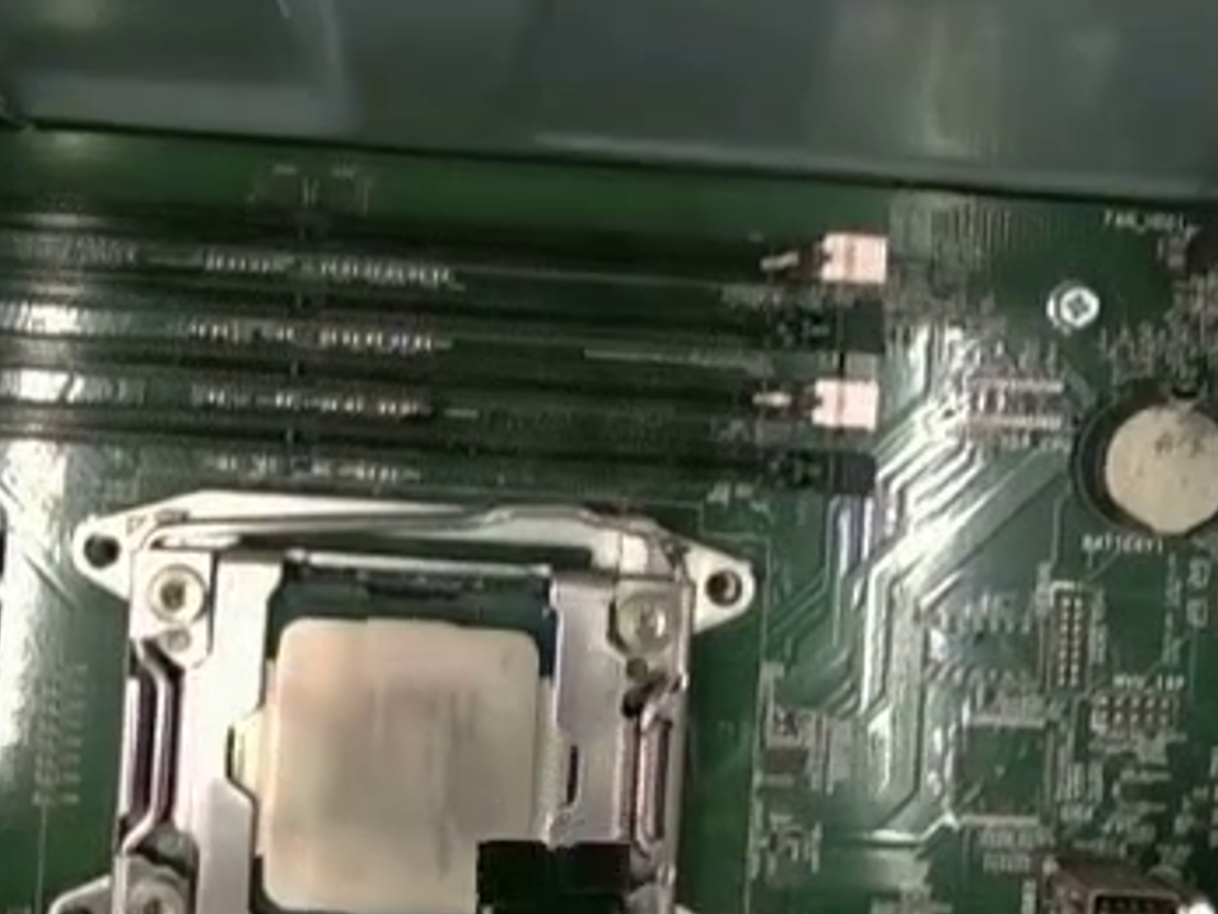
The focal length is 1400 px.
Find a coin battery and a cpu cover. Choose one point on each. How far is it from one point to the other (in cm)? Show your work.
Coin battery: at (1160, 464), depth ≈ 20.9 cm
Cpu cover: at (411, 551), depth ≈ 20.8 cm
Difference across the image ≈ 11.4 cm
Depth difference = 20.9 - 20.8 = 0.1 cm
Straight-line distance = √(difference across the image² + depth difference²) = √(11.4² + 0.1²) = 11.4 cm
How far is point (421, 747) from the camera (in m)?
0.201
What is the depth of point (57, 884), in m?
0.207
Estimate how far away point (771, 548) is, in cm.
21.2
